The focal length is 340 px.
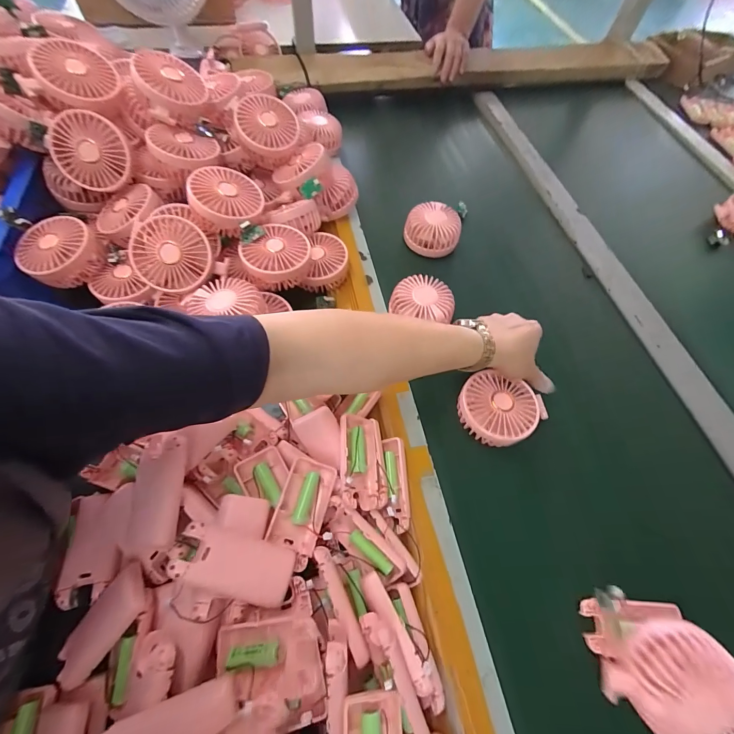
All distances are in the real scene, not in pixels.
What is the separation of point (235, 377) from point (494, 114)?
84.2 centimetres

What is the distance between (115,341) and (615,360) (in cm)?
63.5

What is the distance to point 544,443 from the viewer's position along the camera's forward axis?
0.582 m

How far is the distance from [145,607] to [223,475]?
0.388 ft

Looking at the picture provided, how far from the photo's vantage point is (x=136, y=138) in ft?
1.594

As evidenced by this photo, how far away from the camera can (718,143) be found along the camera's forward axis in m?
0.716

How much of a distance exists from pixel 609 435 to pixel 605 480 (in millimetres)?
70

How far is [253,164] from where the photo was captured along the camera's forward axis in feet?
1.823

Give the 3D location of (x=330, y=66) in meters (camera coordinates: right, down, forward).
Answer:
(-0.080, -0.649, 0.735)

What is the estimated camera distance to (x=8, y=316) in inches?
7.12

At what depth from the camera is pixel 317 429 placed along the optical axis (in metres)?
0.362

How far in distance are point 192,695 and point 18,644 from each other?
14.6 cm

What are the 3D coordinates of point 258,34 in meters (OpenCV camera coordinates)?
(-0.233, -0.715, 0.732)

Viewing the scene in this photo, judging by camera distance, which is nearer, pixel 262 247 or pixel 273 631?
pixel 273 631

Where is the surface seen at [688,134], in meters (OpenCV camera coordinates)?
(0.709, -0.511, 0.750)

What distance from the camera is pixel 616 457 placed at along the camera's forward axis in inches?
20.66

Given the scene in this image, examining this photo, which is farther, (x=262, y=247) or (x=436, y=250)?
(x=436, y=250)

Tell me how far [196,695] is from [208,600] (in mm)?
56

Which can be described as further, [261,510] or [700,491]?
[700,491]

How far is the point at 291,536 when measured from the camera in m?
0.320

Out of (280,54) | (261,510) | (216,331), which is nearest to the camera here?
(216,331)

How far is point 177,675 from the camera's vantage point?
0.258 meters

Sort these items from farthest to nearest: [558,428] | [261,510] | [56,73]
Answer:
1. [558,428]
2. [56,73]
3. [261,510]
